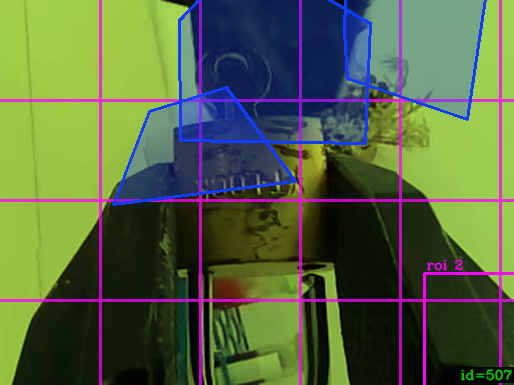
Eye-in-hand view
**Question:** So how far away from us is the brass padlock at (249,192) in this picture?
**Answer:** 91 millimetres.

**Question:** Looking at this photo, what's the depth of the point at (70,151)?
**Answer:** 432 millimetres.

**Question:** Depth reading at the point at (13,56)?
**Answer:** 376 millimetres.

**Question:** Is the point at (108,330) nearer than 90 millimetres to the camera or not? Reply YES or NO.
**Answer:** YES.

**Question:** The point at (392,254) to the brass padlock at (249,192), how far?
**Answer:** 26 millimetres.

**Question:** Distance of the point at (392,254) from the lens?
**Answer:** 73 millimetres.

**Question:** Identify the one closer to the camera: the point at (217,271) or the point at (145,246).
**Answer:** The point at (145,246).

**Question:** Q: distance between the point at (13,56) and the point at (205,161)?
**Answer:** 327 millimetres.

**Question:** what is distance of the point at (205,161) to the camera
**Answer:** 94 millimetres.

